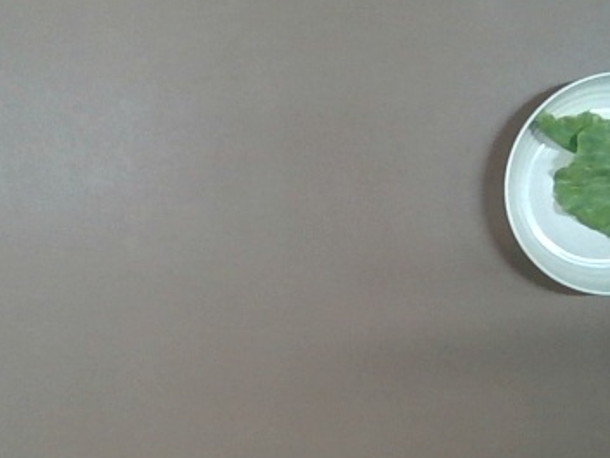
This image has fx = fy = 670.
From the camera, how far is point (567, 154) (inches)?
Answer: 24.7 in
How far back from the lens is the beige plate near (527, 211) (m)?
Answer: 0.627 m
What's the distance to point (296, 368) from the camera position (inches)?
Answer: 25.1 in
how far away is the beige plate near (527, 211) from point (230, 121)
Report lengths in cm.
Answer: 28.4 cm
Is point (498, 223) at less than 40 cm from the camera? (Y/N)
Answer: N
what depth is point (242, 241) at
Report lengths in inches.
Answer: 24.8 in
